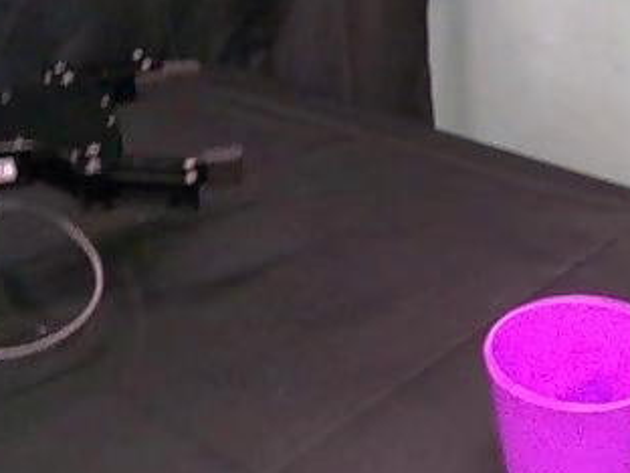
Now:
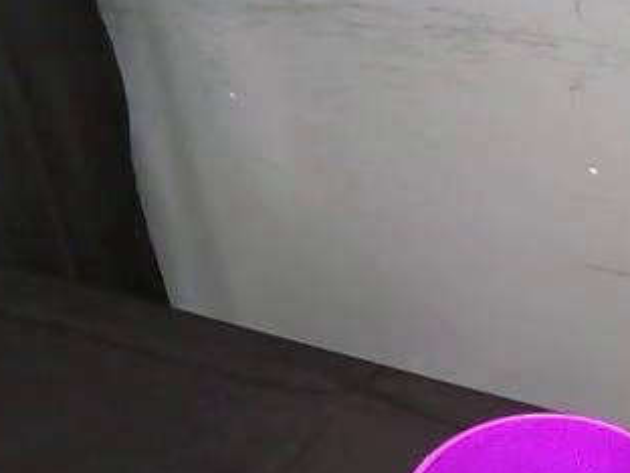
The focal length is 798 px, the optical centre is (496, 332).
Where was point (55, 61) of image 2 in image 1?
out of view
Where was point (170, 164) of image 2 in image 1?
[444, 41]
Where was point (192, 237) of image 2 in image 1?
[451, 113]
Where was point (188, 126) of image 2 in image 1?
[469, 5]
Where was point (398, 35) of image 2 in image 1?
out of view
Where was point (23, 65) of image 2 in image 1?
out of view
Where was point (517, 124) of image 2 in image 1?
out of view
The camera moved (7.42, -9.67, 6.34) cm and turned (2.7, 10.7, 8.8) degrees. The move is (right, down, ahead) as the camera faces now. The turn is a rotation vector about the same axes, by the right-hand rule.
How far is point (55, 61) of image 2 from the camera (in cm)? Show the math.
In image 1: out of view, so can't triangulate
Depth ≈ 74.4 cm
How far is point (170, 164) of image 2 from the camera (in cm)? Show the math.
In image 1: (444, 41)
Lens distortion: small
With the camera's turn undone = (444, 41) rotated by (-2.7, -10.7, -8.8) degrees = (251, 97)
Disparity in x = 251 - 170 = 81 px
Pixels from centre = 251 - 496 = -245 px
Depth = (focal length * move right - pixels from centre * move ahead) / disparity = (798 * 7.42 - (-245) * 6.34) / 81 = (5921.16 - (-1553.3)) / 81 = 7474.46 / 81 = 92.3 cm
